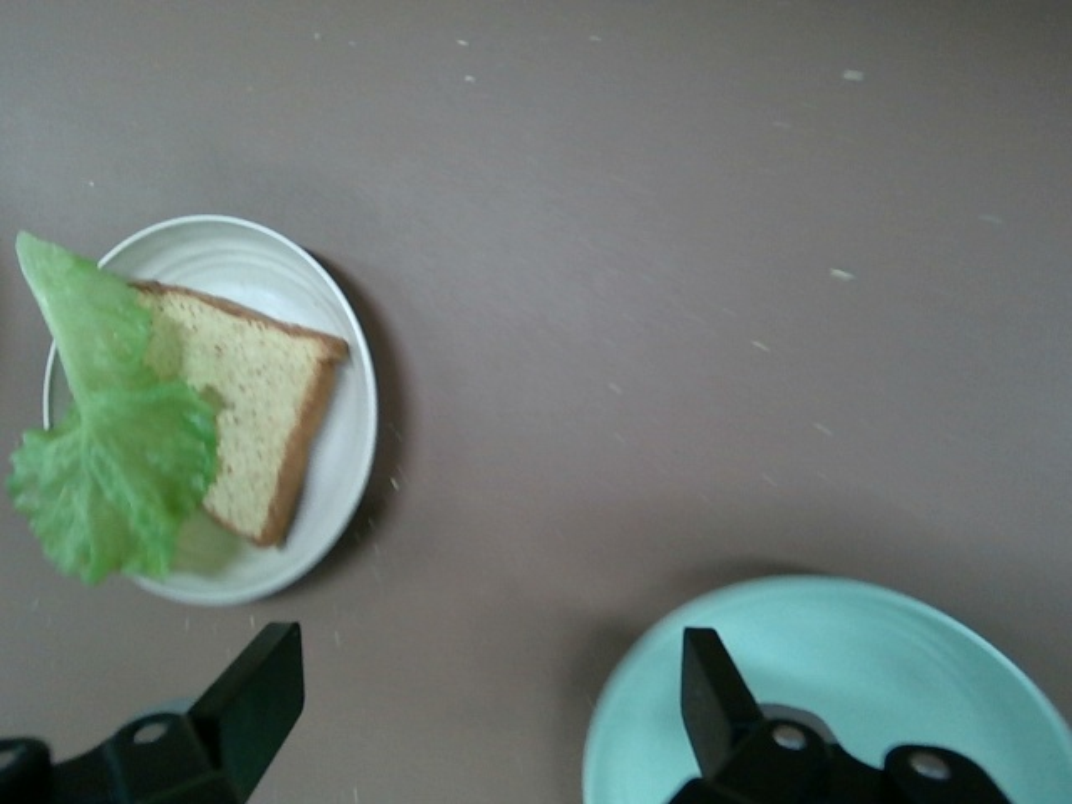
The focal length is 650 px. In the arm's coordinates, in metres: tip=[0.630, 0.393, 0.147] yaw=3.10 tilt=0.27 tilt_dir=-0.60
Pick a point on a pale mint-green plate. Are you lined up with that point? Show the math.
Pale mint-green plate: at (840, 649)
Spot straight below the gripper: (588, 535)
Offset right in the image ~ 0.111 m
Offset up in the image ~ -0.046 m
Image right, in the arm's axes = (cos(yaw), sin(yaw)) = (cos(3.10), sin(3.10)) = (-0.999, 0.042)
Image up, in the arm's axes = (-sin(yaw), cos(yaw)) = (-0.042, -0.999)
Move = offset right * image right + offset up * image up = 0.111 * (-0.999, 0.042) + (-0.046) * (-0.042, -0.999) = (-0.109, 0.051) m
Target = tip + move = (0.630, 0.393) + (-0.109, 0.051) = (0.521, 0.444) m
Length of the move = sqrt((-0.109)**2 + 0.051**2) = 0.120 m
Lined up (within 0.02 m)? 0.120 >= 0.02, so no
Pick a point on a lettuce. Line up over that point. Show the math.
Lettuce: at (106, 484)
Spot straight below the gripper: (588, 535)
Offset right in the image ~ -0.233 m
Offset up in the image ~ 0.026 m
Image right, in the arm's axes = (cos(yaw), sin(yaw)) = (cos(3.10), sin(3.10)) = (-0.999, 0.042)
Image up, in the arm's axes = (-sin(yaw), cos(yaw)) = (-0.042, -0.999)
Move = offset right * image right + offset up * image up = -0.233 * (-0.999, 0.042) + 0.026 * (-0.042, -0.999) = (0.232, -0.036) m
Target = tip + move = (0.630, 0.393) + (0.232, -0.036) = (0.862, 0.357) m
Length of the move = sqrt(0.232**2 + (-0.036)**2) = 0.235 m
Lined up before moving (within 0.02 m)? 0.235 >= 0.02, so no
